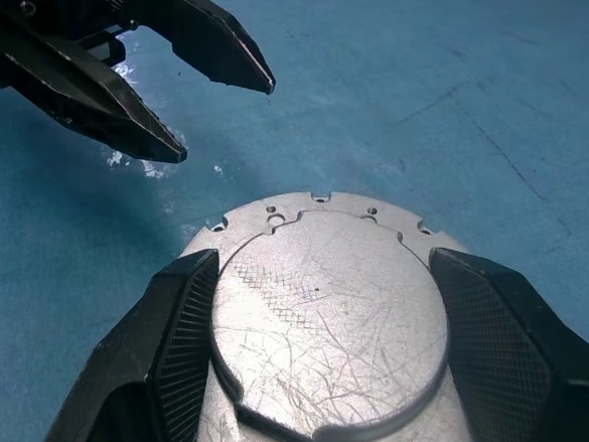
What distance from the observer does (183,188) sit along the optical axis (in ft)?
0.574

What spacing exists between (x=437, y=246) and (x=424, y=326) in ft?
0.100

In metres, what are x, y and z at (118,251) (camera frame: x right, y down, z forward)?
(-0.069, 0.012, 0.153)

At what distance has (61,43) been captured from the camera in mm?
121

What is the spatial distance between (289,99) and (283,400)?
6.82 inches

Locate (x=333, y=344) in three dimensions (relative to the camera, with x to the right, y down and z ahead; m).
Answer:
(0.008, 0.026, 0.085)

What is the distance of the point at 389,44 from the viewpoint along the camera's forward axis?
26.3cm

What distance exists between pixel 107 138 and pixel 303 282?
7.8 centimetres

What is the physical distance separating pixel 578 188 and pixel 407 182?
0.258ft

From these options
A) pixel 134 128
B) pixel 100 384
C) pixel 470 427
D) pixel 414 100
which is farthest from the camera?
pixel 414 100

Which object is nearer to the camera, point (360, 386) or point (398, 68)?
point (360, 386)

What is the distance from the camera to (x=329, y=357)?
0.083m

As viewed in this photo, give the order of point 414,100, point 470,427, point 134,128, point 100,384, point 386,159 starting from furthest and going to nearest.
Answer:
point 414,100
point 386,159
point 134,128
point 470,427
point 100,384

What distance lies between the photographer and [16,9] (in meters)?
0.125

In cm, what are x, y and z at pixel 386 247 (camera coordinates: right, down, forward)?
(2.4, 0.7, 10.5)

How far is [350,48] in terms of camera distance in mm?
257

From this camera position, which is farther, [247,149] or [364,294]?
[247,149]

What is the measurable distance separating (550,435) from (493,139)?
0.560ft

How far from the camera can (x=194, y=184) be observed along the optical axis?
0.580 ft

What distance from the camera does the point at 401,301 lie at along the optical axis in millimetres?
93

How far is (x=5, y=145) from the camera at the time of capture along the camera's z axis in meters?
0.191

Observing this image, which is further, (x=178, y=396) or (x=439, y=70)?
(x=439, y=70)
